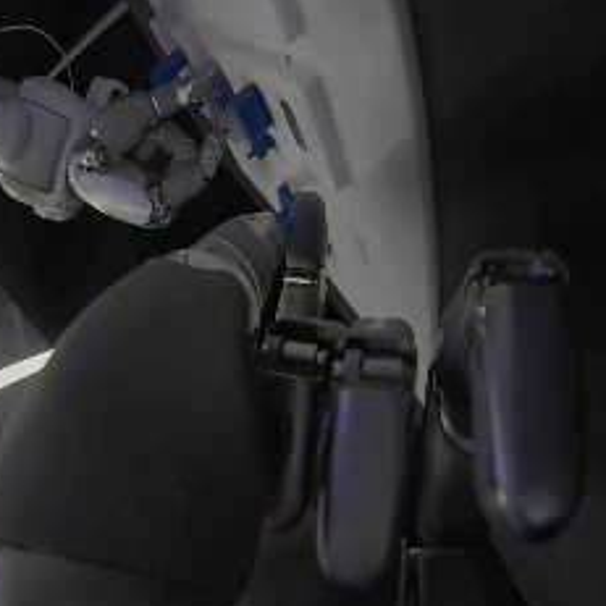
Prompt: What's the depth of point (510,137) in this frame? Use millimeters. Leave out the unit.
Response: 80

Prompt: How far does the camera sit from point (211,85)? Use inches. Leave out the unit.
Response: 10.7

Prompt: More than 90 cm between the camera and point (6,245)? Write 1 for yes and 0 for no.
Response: 1

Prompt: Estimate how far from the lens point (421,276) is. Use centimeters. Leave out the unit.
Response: 16.1

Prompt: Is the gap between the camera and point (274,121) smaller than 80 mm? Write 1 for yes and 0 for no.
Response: 0

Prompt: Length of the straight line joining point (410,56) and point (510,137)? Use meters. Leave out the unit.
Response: 0.032

